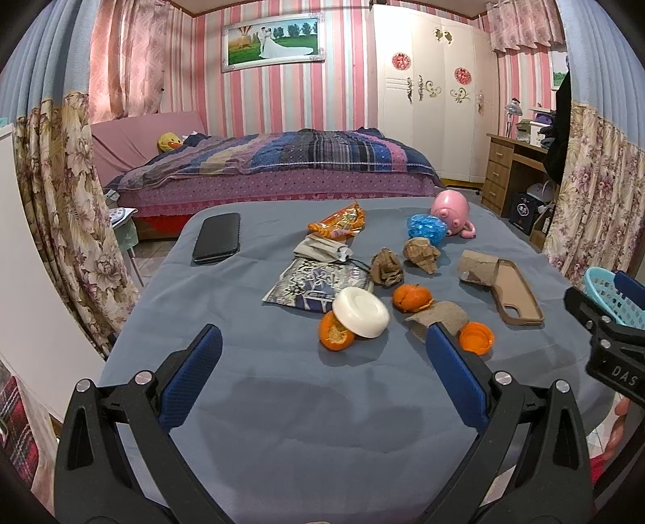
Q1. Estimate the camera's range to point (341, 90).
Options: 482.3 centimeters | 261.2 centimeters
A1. 261.2 centimeters

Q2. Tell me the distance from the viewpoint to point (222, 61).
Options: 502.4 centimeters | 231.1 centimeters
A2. 231.1 centimeters

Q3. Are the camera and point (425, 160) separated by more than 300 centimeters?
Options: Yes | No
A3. No

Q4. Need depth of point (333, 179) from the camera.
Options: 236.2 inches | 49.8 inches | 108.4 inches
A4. 49.8 inches

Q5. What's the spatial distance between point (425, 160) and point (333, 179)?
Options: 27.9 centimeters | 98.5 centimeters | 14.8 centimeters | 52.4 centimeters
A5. 52.4 centimeters

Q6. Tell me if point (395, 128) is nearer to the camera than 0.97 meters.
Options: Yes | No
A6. No

